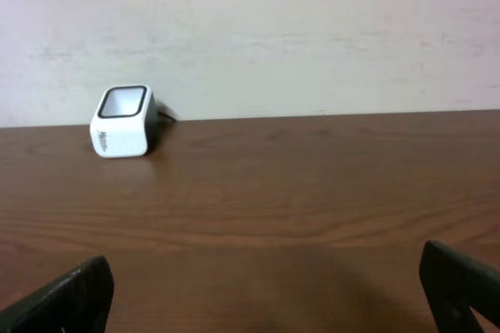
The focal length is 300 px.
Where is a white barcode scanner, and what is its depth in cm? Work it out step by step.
Pixel: (123, 129)
Endpoints: (91, 121), (156, 121)
Apparent span = 156 - 91 = 65 px
Physical span ~ 10.3 cm
Depth = focal length * physical span / apparent span = 300 * 10.3 / 65 = 47.5 cm
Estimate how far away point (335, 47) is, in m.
0.536
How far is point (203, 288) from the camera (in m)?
0.277
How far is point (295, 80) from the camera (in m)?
0.568
